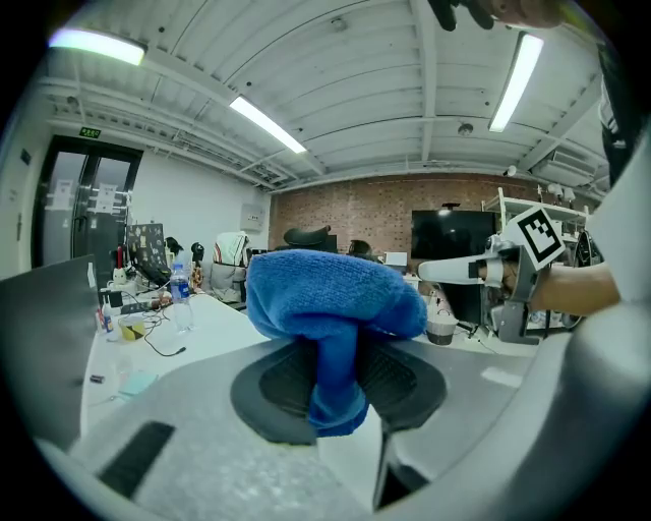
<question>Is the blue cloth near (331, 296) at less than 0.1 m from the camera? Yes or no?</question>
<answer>Yes</answer>
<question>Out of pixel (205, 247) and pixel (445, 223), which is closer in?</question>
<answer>Pixel (445, 223)</answer>
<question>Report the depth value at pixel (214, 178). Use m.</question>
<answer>Roughly 2.55 m</answer>
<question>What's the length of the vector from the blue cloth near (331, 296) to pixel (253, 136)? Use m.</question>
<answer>Roughly 3.04 m</answer>
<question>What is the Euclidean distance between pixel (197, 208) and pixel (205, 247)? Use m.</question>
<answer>Roughly 0.80 m</answer>
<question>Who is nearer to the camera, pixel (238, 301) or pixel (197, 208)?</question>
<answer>Pixel (238, 301)</answer>
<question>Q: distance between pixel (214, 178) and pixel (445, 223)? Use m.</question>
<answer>Roughly 4.27 m</answer>
